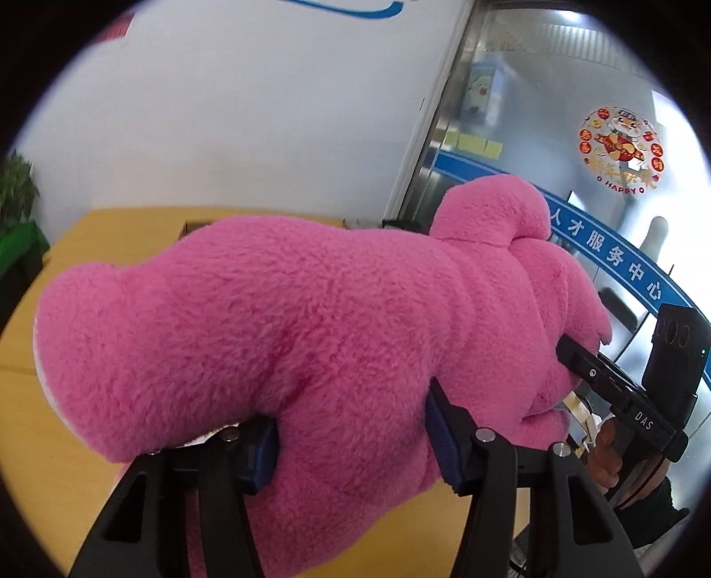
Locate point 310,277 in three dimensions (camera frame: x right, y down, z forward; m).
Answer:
(-0.015, -0.009, 0.083)

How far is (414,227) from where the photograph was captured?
1024mm

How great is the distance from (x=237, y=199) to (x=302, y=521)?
1.017 meters

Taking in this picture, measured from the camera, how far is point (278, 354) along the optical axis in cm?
7.8

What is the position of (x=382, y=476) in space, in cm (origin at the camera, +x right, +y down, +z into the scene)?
(0.9, 6.3, 8.6)

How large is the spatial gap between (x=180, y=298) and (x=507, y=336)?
0.135m

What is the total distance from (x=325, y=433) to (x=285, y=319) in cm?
3.9

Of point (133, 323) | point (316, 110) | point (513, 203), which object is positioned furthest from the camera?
point (316, 110)

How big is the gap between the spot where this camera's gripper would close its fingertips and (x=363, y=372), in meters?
0.047

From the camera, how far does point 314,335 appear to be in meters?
0.082

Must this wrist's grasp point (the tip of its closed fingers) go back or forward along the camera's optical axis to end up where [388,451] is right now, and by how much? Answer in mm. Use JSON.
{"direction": "back", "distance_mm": 44}

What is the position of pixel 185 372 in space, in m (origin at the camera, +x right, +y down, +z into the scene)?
(-0.049, 0.019, 0.064)

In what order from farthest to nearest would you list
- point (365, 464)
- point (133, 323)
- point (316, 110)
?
1. point (316, 110)
2. point (365, 464)
3. point (133, 323)

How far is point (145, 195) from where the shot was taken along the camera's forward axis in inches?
26.74

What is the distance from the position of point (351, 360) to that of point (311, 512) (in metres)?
0.058

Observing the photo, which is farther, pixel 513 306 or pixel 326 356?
pixel 513 306

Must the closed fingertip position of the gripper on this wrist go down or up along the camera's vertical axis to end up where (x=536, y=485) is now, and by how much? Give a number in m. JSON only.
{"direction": "down", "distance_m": 0.021}

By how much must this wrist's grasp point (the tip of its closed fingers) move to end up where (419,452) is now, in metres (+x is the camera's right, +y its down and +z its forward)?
(0.026, 0.024, -0.034)

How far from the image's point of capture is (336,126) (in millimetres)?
844

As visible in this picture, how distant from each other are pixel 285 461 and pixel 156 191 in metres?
1.030

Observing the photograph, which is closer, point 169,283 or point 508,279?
point 169,283

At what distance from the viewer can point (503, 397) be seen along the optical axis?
11.4 centimetres

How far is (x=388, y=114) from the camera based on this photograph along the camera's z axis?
0.870m

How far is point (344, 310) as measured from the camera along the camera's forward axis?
0.086 metres

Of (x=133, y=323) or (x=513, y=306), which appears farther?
(x=513, y=306)

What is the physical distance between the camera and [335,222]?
0.962 meters

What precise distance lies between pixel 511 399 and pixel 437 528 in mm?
255
